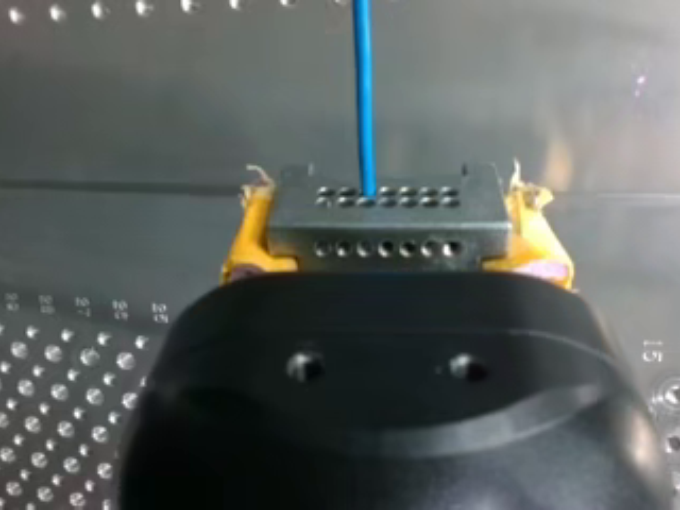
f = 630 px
**Estimate the camera's range to the connector seen at <392, 217>. Tell me briefly.**
Estimated at 12.4 centimeters.

**I'd like the distance from the camera to the spot at <92, 364>. Answer in a sentence.**
Its depth is about 30.3 centimeters.

**I want to know how far the spot at <511, 466> is from the camera. Tell me briefly.**
6.6 centimeters.

